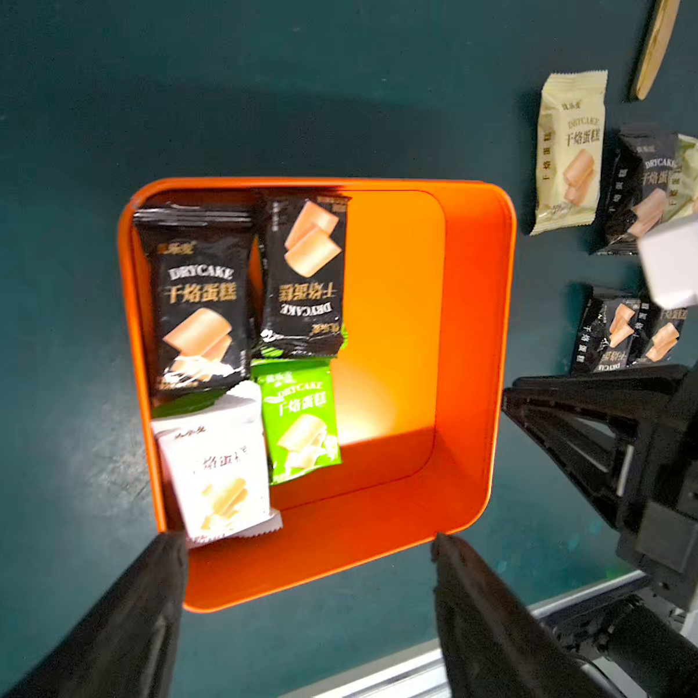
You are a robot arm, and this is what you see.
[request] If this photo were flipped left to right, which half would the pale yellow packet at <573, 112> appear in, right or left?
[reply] left
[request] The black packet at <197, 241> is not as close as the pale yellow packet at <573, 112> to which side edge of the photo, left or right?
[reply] right
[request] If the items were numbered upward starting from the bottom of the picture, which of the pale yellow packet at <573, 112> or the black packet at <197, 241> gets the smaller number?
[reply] the black packet
